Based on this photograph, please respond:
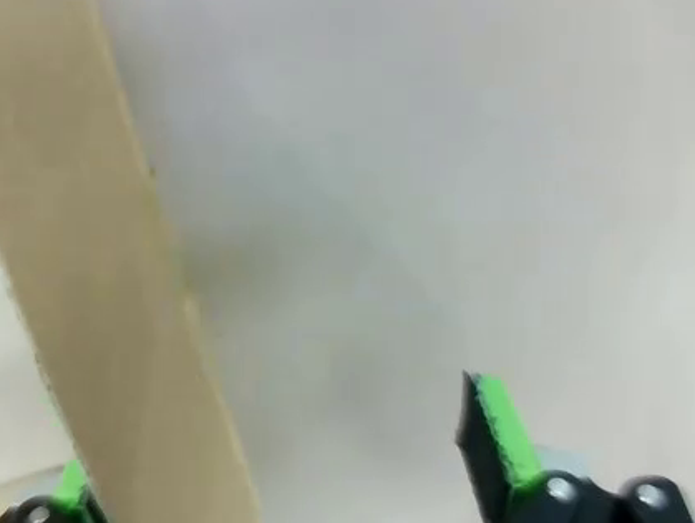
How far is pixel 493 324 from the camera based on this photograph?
0.38 meters

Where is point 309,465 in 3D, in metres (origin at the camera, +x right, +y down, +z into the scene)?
(-0.022, 0.126, 0.357)

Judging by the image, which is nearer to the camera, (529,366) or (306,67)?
(306,67)

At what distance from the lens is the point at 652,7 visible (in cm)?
37.6

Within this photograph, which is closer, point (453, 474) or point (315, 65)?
point (315, 65)

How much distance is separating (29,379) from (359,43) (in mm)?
259

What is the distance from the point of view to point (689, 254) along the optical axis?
42.7cm

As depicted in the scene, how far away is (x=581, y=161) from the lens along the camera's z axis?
14.88 inches

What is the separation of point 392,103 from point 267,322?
14.2 centimetres

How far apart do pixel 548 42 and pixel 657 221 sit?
0.16m

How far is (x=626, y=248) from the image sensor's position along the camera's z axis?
15.89 inches

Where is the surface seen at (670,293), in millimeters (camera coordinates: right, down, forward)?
(255, 24, 427)

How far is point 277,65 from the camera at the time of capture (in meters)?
0.31

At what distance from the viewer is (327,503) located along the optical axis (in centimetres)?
36.6

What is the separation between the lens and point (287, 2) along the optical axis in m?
0.30

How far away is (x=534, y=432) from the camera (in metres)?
0.41

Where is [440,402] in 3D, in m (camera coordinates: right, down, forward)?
(0.061, 0.090, 0.377)

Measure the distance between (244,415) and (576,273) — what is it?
9.33 inches

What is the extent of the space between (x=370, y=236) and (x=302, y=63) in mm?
104

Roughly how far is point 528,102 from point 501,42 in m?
0.04

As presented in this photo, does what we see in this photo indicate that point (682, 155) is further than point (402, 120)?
Yes
